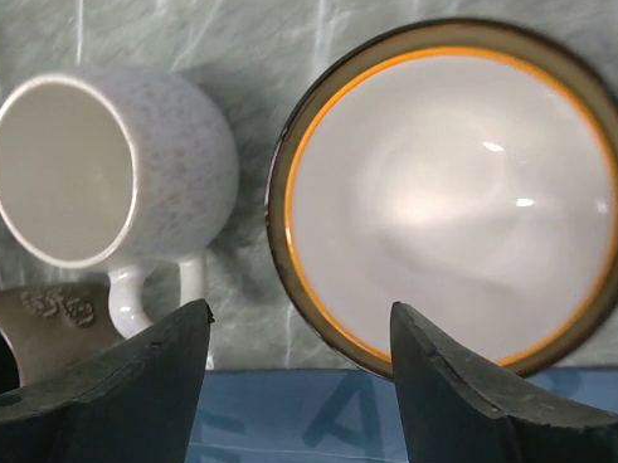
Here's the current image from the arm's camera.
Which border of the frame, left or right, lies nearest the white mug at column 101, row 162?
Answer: left
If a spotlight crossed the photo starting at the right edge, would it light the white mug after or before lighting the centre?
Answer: after
